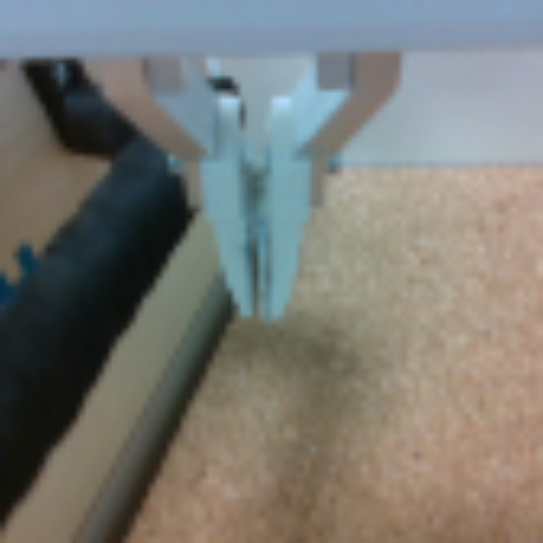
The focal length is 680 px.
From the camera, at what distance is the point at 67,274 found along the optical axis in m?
0.18

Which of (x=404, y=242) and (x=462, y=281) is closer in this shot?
(x=462, y=281)

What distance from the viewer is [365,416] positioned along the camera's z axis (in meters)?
0.31

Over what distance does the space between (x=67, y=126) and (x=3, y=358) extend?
13.0 centimetres

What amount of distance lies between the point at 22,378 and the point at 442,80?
31.3 cm

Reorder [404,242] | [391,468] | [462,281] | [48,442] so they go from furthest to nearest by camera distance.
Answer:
[404,242] → [462,281] → [391,468] → [48,442]

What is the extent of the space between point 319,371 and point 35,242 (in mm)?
145

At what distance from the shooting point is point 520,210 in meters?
0.38

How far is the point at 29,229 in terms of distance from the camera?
0.26 meters

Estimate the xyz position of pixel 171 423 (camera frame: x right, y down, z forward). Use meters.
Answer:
(-0.051, 0.073, 0.328)

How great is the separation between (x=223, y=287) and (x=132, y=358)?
3.00 inches

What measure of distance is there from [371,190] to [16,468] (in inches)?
11.95

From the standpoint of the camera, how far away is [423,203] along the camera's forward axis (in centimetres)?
40.1

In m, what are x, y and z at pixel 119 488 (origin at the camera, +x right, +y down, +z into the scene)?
(-0.071, 0.097, 0.306)

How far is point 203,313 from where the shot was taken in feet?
1.18

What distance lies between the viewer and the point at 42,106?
10.19 inches

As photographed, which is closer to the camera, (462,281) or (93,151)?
(93,151)

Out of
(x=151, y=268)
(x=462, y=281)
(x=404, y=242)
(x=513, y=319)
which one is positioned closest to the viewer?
(x=151, y=268)

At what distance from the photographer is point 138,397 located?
1.051ft

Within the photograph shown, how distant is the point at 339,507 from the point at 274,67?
262 millimetres

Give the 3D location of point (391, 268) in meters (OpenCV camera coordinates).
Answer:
(0.061, -0.002, 0.369)

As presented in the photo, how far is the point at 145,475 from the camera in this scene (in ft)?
1.02

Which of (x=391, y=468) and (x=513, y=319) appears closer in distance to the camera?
(x=391, y=468)
